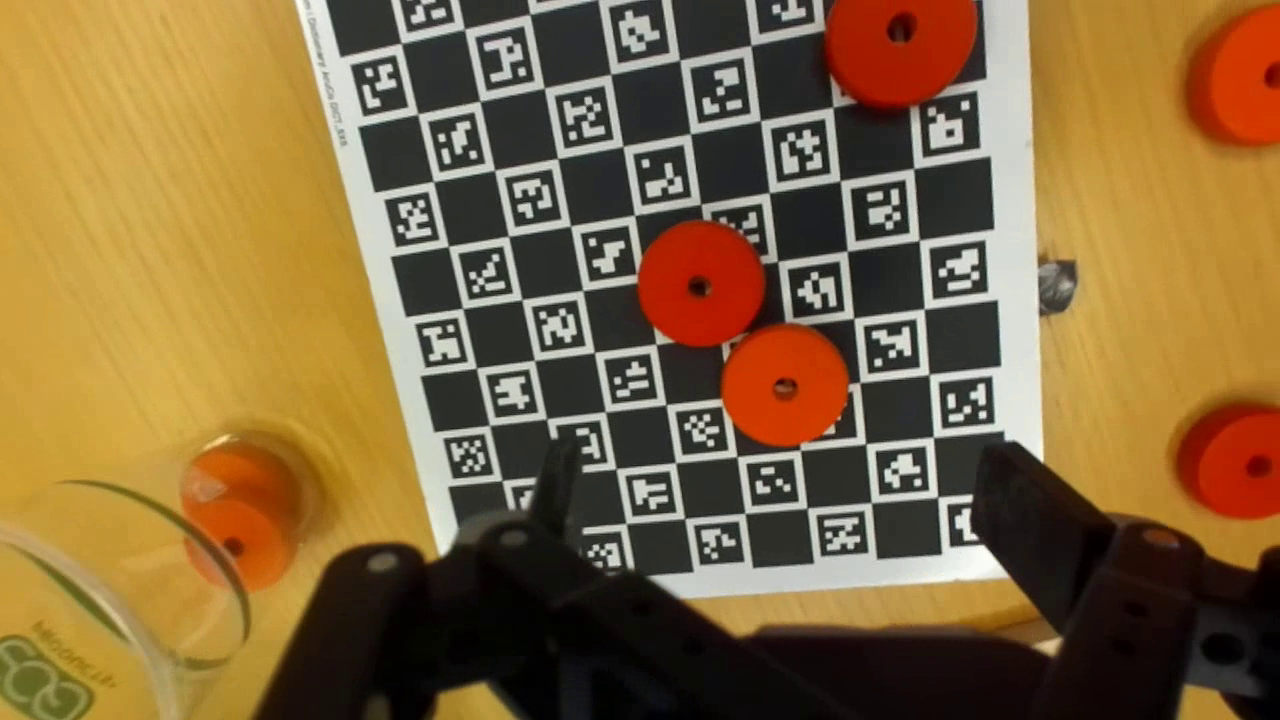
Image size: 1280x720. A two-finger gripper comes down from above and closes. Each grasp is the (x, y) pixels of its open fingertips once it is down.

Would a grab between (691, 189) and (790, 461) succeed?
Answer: Yes

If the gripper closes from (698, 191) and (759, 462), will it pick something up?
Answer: Yes

